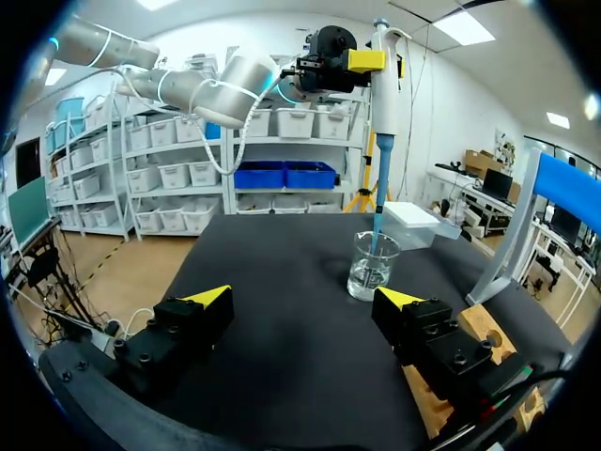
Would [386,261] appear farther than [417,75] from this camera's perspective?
No

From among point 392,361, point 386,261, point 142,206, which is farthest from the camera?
point 142,206

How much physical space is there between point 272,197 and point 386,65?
1.871m

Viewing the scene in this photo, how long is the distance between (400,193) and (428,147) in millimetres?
793

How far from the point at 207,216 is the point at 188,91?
58.90 inches

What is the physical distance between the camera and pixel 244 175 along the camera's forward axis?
1.534m

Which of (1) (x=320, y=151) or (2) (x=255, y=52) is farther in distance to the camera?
(1) (x=320, y=151)

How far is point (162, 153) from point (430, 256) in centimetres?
253.6

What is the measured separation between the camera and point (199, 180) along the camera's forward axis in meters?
1.597

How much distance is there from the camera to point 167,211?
5.070ft

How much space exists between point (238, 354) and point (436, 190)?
2.878 m

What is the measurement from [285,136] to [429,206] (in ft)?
7.038

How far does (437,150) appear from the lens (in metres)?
2.216

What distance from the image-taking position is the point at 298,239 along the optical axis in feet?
1.365

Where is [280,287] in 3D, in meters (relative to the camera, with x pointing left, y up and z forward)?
(0.036, -0.099, 0.281)

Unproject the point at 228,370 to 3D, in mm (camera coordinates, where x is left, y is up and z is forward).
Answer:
(78, -155, 150)

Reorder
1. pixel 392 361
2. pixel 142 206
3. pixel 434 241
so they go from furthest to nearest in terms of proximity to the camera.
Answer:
pixel 142 206, pixel 434 241, pixel 392 361

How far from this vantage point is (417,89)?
1.849 m

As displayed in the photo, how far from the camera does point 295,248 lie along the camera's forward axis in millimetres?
383

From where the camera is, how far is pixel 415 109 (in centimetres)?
196.8

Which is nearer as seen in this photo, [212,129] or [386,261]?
[386,261]

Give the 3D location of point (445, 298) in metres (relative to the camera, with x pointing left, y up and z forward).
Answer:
(-0.227, -0.126, 0.242)

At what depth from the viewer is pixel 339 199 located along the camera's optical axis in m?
2.203
